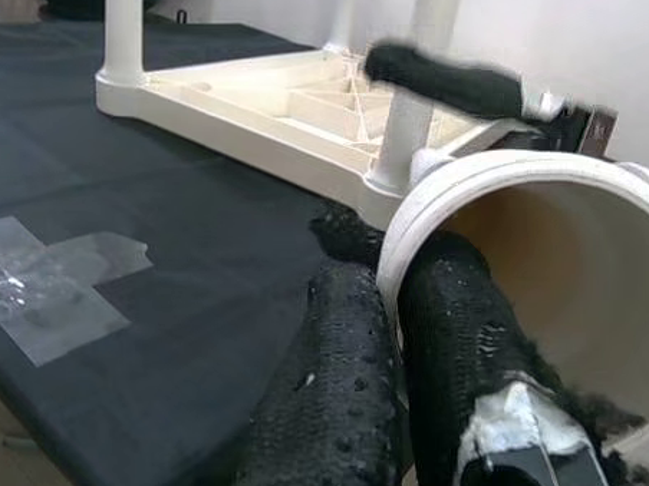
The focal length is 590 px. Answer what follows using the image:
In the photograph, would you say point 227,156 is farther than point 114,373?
Yes

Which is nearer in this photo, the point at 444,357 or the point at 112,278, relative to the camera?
the point at 444,357

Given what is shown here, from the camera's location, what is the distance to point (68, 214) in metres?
0.447

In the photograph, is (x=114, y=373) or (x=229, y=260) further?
(x=229, y=260)

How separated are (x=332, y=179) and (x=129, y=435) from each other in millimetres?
325

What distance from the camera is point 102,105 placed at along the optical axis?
2.115ft

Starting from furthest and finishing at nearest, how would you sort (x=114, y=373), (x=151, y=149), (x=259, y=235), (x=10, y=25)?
1. (x=10, y=25)
2. (x=151, y=149)
3. (x=259, y=235)
4. (x=114, y=373)

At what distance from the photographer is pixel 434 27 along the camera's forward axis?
0.476 m

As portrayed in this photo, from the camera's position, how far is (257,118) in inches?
23.64

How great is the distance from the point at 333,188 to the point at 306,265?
0.133 metres

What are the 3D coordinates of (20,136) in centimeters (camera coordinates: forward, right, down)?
(54.8, -28.2, -9.9)

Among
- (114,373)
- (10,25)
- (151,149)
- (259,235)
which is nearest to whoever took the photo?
(114,373)

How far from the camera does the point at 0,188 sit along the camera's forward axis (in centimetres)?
46.2

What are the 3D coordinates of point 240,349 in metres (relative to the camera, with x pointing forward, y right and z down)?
(0.342, -0.049, 0.062)

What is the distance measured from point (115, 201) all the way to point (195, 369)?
21.0 cm

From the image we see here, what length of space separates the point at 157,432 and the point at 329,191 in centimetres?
31.9

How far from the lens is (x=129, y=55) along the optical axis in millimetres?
618

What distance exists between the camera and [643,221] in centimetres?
9.6

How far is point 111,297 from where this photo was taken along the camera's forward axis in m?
0.368

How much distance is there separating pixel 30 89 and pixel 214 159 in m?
0.240

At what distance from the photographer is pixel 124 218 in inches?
17.94

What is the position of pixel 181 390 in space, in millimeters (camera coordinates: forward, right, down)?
(304, -73, 76)
